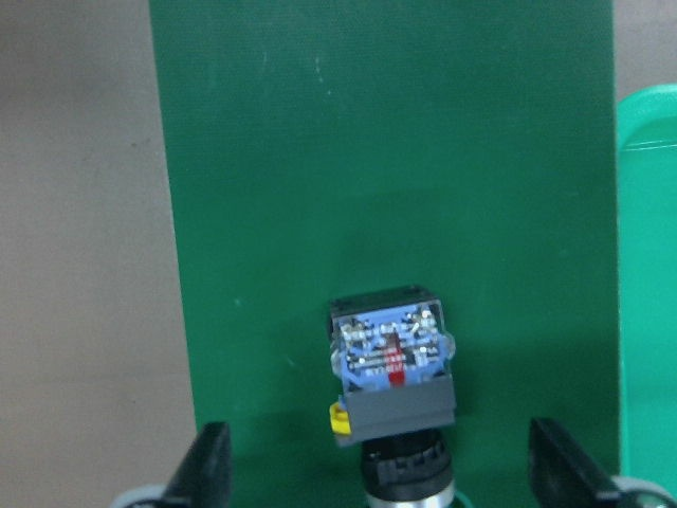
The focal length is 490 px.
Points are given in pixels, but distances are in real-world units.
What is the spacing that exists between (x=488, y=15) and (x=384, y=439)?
0.442 feet

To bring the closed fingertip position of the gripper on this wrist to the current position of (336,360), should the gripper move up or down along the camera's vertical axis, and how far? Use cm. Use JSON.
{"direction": "up", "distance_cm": 2.8}

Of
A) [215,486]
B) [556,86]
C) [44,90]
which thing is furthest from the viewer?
[44,90]

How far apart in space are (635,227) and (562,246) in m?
0.10

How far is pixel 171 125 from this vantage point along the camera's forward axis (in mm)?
150

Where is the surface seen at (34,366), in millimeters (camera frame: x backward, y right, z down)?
(-233, -149, 56)

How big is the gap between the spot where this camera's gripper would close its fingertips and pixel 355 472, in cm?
2.0

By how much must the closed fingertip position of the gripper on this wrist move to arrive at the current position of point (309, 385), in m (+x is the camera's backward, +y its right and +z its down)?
(-0.004, -0.023, -0.015)

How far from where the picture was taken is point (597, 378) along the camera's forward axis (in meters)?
0.17

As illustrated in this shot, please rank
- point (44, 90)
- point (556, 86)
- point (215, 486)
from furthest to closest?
point (44, 90), point (556, 86), point (215, 486)

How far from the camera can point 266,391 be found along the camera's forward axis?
163 millimetres

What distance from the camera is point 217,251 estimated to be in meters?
0.16

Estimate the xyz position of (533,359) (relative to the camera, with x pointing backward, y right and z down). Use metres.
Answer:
(-0.167, 0.065, 0.037)

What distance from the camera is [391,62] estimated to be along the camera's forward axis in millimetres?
153

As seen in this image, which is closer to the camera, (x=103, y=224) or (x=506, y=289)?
(x=506, y=289)

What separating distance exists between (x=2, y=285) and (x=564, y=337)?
244 millimetres

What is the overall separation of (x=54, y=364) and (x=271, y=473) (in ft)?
0.44

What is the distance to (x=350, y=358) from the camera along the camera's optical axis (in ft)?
0.46

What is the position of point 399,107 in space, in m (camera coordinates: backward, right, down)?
(-0.155, 0.017, -0.045)

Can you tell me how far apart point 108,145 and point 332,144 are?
125 millimetres

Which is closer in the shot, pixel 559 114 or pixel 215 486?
pixel 215 486

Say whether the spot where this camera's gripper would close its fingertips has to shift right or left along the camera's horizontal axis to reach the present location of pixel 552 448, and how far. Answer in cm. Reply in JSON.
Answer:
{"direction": "right", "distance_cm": 4.4}

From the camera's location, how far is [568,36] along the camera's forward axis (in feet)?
0.51

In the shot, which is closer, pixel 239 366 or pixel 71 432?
pixel 239 366

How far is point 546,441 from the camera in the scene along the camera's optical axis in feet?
0.43

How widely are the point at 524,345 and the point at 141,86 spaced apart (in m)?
0.19

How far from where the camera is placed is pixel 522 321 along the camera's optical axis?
0.17 meters
